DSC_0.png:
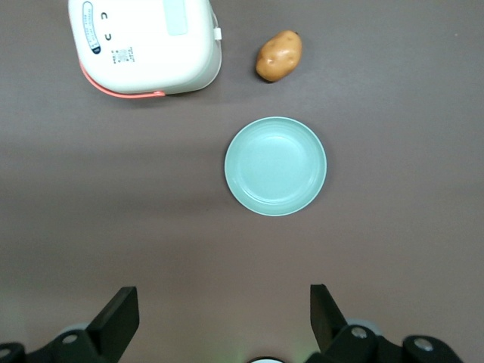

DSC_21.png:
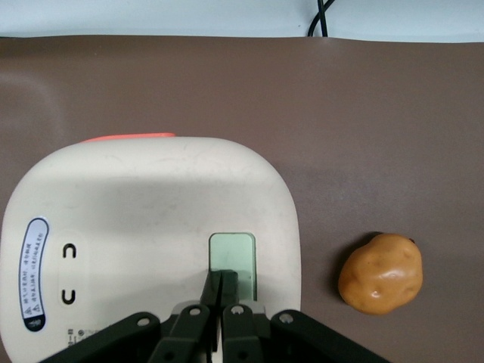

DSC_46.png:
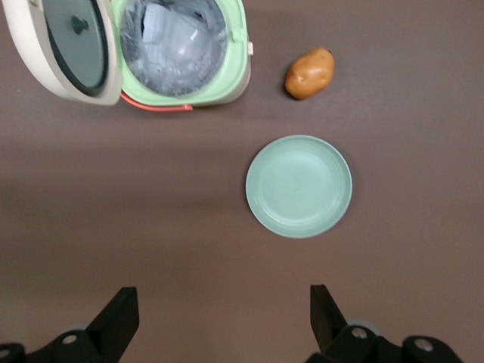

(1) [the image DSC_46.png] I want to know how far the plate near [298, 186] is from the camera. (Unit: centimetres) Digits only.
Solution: 56.6
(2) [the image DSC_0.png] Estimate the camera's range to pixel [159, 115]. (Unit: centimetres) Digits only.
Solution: 58.7
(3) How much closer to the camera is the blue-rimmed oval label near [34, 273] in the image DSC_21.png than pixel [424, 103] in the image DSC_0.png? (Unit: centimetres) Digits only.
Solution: 38.6
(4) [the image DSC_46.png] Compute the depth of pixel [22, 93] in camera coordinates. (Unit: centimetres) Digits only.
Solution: 58.6
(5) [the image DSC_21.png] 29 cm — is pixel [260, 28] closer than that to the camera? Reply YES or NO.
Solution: NO
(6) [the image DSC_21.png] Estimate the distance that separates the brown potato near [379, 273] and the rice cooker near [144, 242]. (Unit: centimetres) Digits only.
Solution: 22.6
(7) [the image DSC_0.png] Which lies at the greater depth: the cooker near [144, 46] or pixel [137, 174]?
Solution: pixel [137, 174]
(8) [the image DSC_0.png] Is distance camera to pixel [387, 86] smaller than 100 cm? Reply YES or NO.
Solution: YES
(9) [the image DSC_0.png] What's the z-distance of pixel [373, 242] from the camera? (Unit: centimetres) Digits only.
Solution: 62.2
